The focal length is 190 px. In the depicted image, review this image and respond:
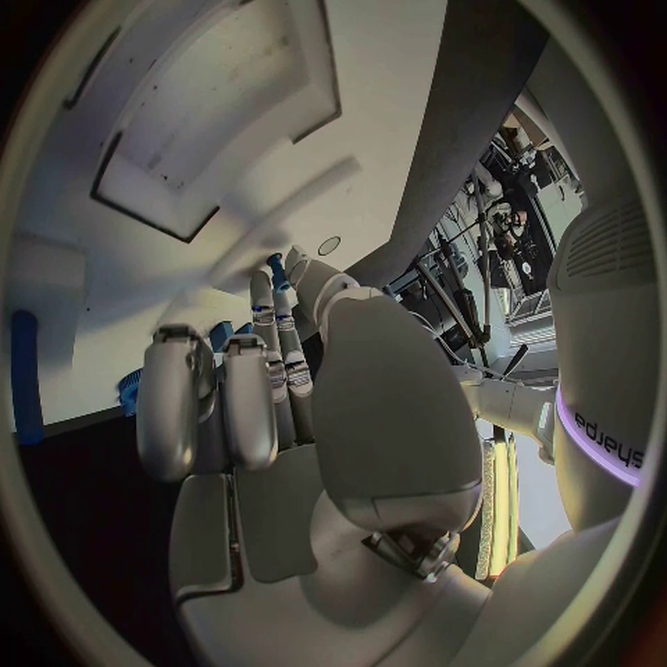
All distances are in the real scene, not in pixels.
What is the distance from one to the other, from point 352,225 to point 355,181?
0.160ft

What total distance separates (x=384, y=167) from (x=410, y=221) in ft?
0.491

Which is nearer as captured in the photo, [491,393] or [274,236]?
[274,236]

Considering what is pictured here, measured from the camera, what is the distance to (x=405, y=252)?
365 millimetres

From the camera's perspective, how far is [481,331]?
0.570 m

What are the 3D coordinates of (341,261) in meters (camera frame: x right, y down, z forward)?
(0.014, -0.066, 0.211)

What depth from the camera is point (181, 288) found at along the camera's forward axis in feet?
0.319

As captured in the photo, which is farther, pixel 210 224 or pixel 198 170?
pixel 210 224

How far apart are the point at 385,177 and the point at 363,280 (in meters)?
0.254

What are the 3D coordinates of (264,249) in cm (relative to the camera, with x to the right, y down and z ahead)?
(-4.1, -4.3, 11.3)

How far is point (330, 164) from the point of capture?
8.5 cm

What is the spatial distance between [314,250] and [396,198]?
0.090 meters

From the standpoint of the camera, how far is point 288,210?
0.314 ft

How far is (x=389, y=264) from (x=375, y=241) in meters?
0.183

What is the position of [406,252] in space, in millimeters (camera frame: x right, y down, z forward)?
(168, -140, 372)

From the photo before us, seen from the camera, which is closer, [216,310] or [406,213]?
[216,310]

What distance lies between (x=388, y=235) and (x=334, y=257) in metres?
0.093

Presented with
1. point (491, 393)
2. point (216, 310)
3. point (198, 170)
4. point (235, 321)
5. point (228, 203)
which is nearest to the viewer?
point (198, 170)

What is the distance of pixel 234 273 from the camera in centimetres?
11.4

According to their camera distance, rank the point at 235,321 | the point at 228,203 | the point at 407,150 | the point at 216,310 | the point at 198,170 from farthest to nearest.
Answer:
the point at 235,321
the point at 216,310
the point at 407,150
the point at 228,203
the point at 198,170

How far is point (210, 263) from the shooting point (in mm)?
98

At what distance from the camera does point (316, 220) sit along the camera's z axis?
117 millimetres

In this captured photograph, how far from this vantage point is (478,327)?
569mm
